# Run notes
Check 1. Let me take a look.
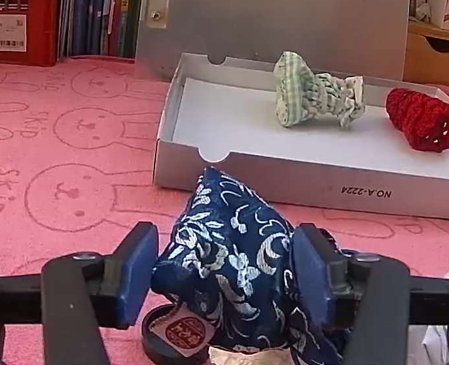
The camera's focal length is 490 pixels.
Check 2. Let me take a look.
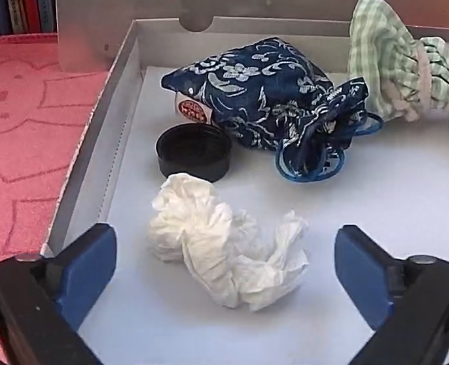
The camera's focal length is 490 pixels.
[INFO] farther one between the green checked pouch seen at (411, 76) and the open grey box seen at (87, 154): green checked pouch
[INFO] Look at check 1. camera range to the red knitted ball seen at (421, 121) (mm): 440
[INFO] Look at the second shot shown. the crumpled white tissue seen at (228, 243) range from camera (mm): 155
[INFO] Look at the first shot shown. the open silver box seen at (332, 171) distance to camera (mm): 328
